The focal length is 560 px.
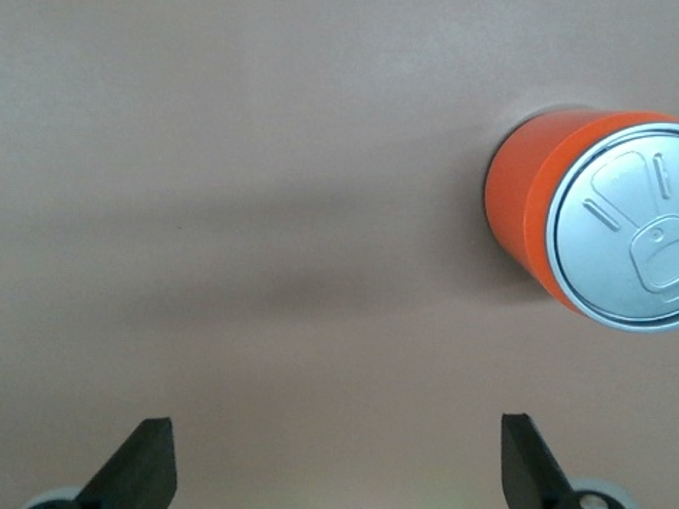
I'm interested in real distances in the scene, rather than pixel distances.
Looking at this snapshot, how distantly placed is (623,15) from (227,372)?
60.3cm

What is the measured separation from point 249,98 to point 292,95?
0.155 feet

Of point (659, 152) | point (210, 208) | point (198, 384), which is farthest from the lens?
point (198, 384)

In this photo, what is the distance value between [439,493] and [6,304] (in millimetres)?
581

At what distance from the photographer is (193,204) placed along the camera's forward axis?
639 mm

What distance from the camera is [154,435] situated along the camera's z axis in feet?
0.535

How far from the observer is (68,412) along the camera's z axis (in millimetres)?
723

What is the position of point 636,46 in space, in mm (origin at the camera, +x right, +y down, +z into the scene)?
(316, -221, 557)

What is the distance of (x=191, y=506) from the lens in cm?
74.7

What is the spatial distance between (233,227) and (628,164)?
41.8 centimetres

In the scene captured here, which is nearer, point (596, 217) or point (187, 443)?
point (596, 217)

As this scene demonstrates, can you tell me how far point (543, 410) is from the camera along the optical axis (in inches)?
26.63

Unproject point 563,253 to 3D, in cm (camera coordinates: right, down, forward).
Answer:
(17.2, -0.1, 41.7)

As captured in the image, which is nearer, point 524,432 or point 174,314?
point 524,432

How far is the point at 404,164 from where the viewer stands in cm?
60.9

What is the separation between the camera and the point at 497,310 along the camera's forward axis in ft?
2.120

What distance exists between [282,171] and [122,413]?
1.208 ft

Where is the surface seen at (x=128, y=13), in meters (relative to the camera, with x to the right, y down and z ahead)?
(-0.224, -0.257, 0.588)

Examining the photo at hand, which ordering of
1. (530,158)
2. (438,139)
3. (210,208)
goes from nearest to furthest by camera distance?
(530,158)
(438,139)
(210,208)

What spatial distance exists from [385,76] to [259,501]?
55.1 centimetres

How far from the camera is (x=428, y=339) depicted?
0.662 meters

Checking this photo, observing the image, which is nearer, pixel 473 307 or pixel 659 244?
pixel 659 244

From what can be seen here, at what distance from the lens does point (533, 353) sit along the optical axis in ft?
2.157
